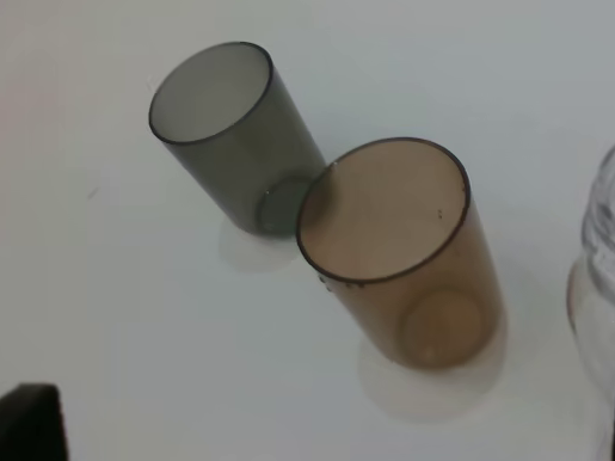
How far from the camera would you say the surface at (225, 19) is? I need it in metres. Maybe 0.543 metres.
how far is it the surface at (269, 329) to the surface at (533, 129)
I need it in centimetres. About 17.5 centimetres.
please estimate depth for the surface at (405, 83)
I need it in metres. Looks like 0.437 metres.
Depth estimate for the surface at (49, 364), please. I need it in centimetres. Roughly 41.7 centimetres.
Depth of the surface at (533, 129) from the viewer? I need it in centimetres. I'd estimate 38.3 centimetres.
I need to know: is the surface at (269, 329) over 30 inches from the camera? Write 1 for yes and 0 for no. 0
